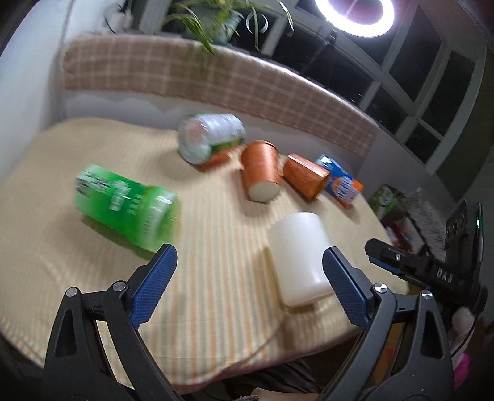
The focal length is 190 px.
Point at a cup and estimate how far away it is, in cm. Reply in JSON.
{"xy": [261, 176], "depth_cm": 27.6}
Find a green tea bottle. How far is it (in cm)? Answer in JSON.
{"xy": [138, 210], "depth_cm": 14.5}
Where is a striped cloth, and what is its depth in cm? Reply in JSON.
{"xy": [220, 320], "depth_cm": 15.8}
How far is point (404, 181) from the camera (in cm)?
73.4
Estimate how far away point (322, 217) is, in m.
0.34
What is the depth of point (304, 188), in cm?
34.1
